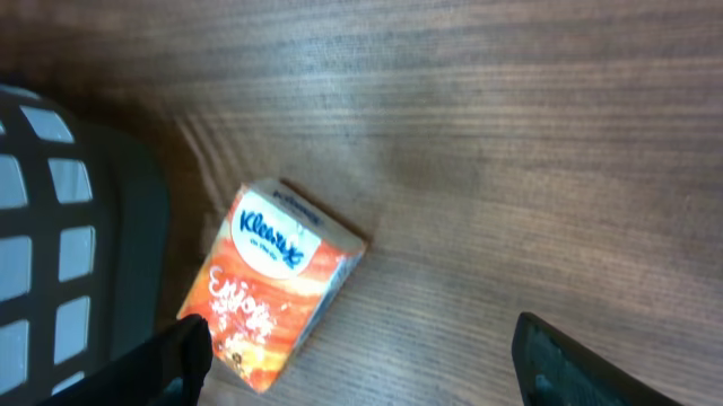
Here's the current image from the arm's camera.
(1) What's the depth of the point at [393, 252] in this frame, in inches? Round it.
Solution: The estimated depth of the point at [393, 252] from the camera is 6 in.
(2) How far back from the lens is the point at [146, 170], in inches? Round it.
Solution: In camera coordinates, the point at [146, 170] has a depth of 7 in.
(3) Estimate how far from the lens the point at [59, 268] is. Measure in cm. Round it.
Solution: The depth of the point at [59, 268] is 14 cm.
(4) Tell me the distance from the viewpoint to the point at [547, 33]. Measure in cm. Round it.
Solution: Seen from the camera, the point at [547, 33] lies at a depth of 12 cm.
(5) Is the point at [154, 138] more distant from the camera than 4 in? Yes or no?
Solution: Yes
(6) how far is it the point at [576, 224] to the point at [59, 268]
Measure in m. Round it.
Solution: A string stretched from the point at [576, 224] to the point at [59, 268] would measure 0.19 m.
